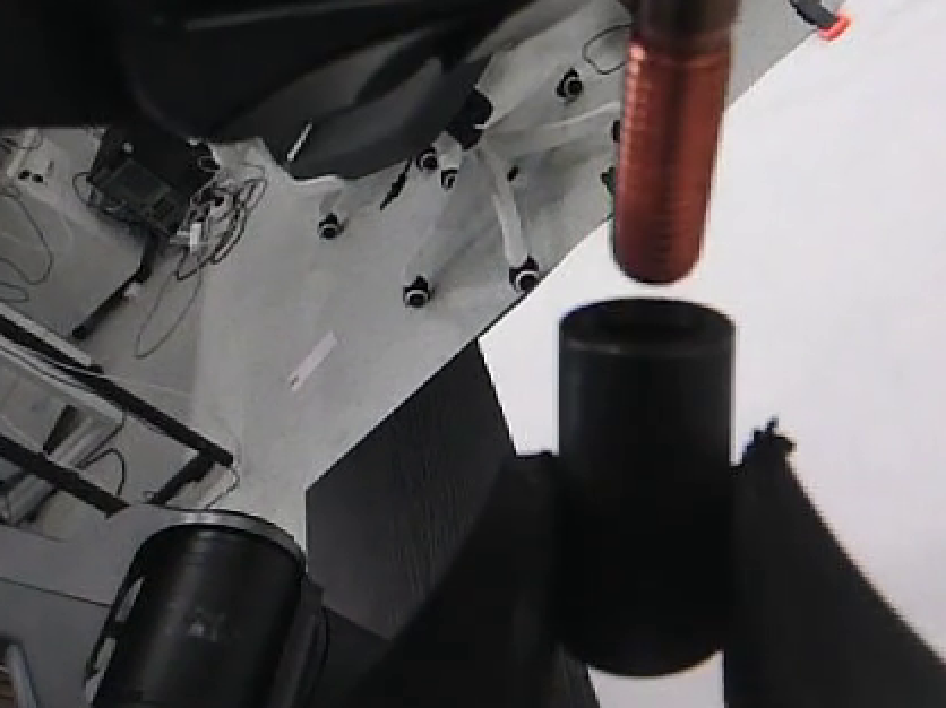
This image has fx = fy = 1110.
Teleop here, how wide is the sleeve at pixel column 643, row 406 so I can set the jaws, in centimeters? 1.7
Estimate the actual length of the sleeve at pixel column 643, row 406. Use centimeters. 3.6
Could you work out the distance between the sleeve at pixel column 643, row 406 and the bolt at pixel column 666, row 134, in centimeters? 2.8
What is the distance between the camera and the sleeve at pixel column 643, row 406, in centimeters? 10.5
